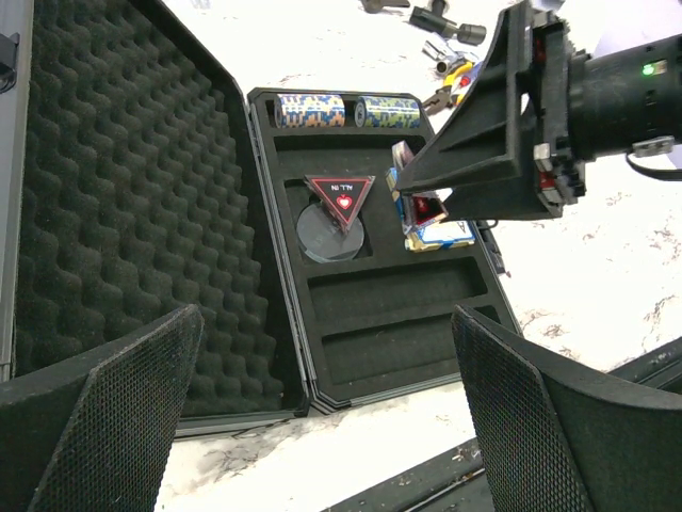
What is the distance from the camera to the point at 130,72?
11.87 inches

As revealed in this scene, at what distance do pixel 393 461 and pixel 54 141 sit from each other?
33.6 cm

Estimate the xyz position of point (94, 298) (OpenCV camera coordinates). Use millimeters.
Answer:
(-121, 18, 201)

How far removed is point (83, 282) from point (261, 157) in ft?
0.763

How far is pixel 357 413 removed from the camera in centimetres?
36.8

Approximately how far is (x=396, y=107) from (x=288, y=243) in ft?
0.701

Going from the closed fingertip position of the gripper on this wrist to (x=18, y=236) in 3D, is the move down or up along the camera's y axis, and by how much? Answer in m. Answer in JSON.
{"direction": "up", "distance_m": 0.028}

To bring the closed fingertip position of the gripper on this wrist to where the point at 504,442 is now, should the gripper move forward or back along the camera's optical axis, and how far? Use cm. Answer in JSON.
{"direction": "back", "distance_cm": 4.5}

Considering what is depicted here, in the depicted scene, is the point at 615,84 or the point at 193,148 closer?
the point at 615,84

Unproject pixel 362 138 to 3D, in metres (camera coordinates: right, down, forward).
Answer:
(0.020, -0.134, 0.454)

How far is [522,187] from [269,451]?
275 millimetres

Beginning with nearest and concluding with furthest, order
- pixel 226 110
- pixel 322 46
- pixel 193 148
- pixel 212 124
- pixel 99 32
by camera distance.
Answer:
pixel 99 32 → pixel 193 148 → pixel 212 124 → pixel 226 110 → pixel 322 46

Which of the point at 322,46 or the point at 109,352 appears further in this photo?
the point at 322,46

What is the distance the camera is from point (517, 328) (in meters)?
0.394

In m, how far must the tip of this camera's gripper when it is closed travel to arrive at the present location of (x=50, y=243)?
0.134

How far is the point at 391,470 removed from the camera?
355 mm

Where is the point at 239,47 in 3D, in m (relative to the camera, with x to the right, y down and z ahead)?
(-0.136, -0.275, 0.535)

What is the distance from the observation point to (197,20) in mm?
536

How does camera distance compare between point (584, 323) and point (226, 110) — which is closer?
point (226, 110)

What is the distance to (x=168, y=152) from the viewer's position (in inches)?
12.09

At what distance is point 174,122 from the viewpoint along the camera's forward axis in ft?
1.077

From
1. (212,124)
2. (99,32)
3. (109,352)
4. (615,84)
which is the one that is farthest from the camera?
(212,124)

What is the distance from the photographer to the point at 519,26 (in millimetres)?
233

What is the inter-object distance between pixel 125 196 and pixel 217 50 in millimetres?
358

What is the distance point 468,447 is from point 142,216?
33.8 cm

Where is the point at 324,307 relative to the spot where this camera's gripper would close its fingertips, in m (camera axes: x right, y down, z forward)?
(-0.011, 0.022, 0.218)

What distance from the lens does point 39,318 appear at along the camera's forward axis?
16.9 cm
